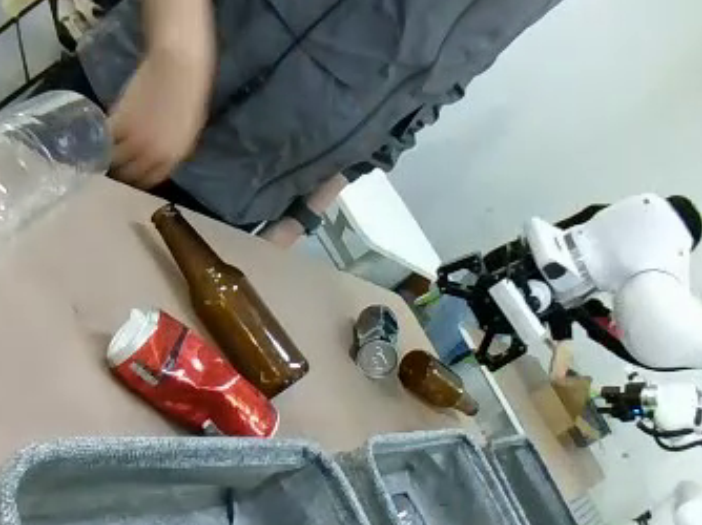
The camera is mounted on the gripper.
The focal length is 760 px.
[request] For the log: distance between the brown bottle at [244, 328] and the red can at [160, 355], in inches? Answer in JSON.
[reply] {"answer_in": 5.4}
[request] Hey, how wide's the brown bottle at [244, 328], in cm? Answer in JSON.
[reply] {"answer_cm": 5.3}
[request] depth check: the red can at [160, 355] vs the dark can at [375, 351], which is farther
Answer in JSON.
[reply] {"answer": "dark can"}
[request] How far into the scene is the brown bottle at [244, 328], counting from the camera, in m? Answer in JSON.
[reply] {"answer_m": 0.623}
